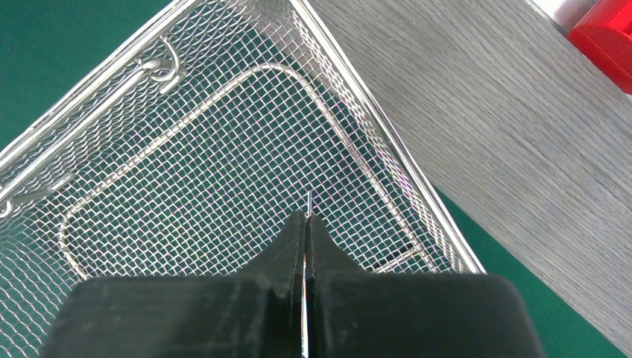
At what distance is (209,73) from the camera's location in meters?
0.200

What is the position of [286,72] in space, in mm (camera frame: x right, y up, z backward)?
(-16, 68, -198)

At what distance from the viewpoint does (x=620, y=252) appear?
212mm

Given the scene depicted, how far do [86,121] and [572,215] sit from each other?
0.284m

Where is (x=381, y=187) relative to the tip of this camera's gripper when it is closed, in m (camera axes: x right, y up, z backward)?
(0.048, 0.015, -0.059)

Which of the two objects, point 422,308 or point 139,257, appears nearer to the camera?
point 422,308

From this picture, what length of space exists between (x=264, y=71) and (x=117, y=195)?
0.131 m

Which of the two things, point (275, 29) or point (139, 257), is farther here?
point (139, 257)

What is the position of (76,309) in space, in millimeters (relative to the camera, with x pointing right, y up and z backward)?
(-24, -13, -32)

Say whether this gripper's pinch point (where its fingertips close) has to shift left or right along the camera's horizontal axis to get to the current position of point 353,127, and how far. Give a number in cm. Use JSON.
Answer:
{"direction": "right", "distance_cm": 2.9}

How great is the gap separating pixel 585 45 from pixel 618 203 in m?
0.103

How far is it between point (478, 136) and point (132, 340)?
215 mm

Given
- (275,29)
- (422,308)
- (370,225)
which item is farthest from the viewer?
(370,225)

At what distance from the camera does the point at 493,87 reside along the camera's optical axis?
19.6 cm

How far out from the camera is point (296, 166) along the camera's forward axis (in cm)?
20.9

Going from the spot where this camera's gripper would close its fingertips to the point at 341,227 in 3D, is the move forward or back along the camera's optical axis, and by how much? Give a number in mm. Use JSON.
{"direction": "forward", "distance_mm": 66}

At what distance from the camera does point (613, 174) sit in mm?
202

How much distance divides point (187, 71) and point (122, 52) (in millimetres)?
55

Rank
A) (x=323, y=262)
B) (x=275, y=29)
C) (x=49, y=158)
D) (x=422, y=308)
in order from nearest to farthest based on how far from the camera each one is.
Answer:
(x=422, y=308) → (x=323, y=262) → (x=49, y=158) → (x=275, y=29)

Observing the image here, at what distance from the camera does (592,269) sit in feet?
0.708

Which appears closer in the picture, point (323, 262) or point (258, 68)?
point (323, 262)

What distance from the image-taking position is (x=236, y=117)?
0.674ft

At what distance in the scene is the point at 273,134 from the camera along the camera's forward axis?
20.6 centimetres

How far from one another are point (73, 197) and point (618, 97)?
357 millimetres

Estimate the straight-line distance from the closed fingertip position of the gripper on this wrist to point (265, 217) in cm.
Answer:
7.4

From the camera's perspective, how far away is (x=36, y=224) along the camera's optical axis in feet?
0.737

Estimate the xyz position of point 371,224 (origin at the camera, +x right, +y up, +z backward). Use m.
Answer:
(0.039, -0.027, -0.213)
